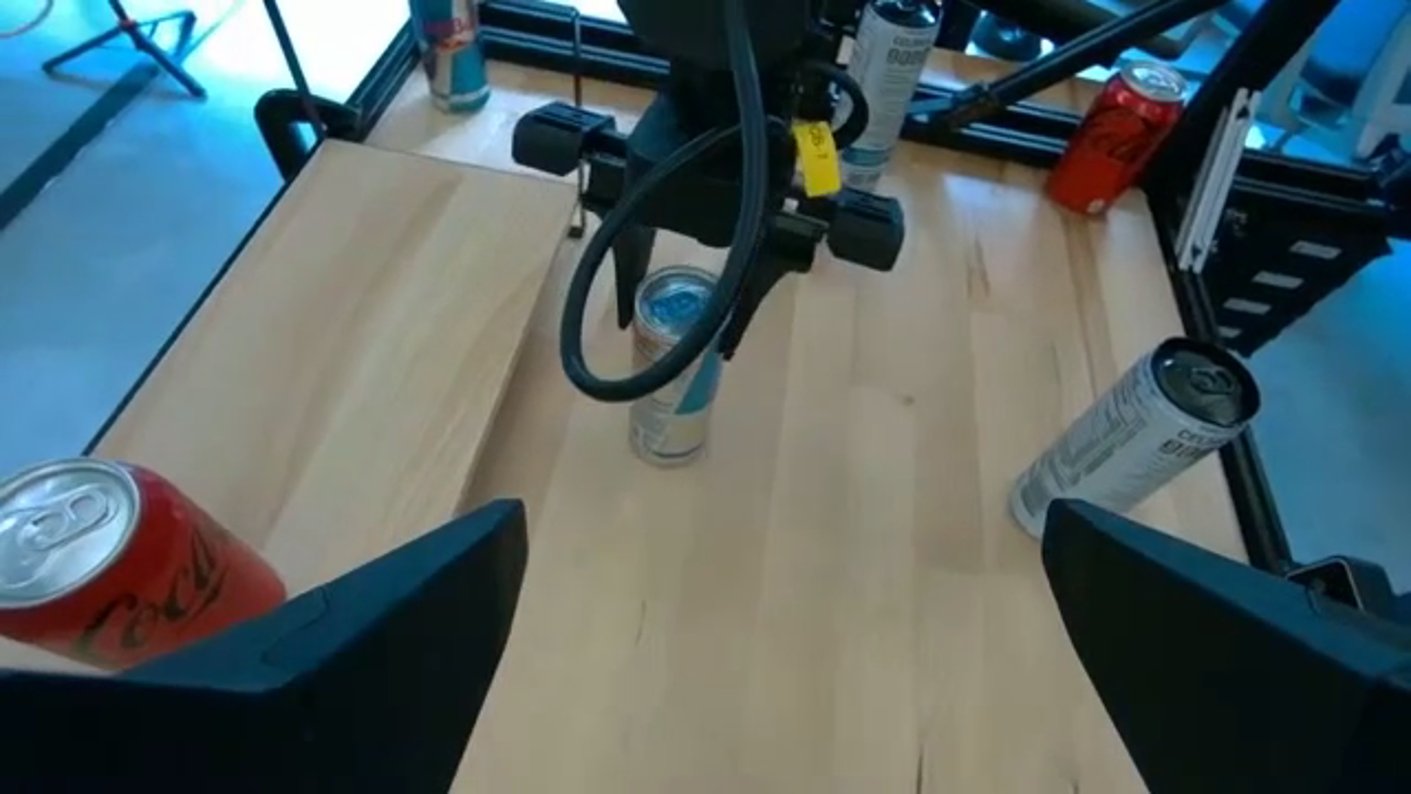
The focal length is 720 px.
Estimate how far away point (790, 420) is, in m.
0.50
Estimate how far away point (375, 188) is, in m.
0.51
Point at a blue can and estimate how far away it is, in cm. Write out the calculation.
Pixel: (457, 91)
Opposite edges: (422, 59), (481, 49)
Span in the image = √((481 − 422)² + (59 − 49)²) = 60 px
True span ≈ 5.0 cm
Depth = focal length × true span ÷ span in the image = 720 × 5.0 ÷ 60 = 60.0 cm
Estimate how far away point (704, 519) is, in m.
0.45
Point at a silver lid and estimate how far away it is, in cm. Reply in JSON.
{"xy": [71, 497], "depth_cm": 24.1}
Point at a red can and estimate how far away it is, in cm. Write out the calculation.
Pixel: (1134, 111)
Opposite edges: (1086, 116), (1147, 159)
Span in the image = √((1147 − 1086)² + (159 − 116)²) = 75 px
True span ≈ 6.4 cm
Depth = focal length × true span ÷ span in the image = 720 × 6.4 ÷ 75 = 61.4 cm
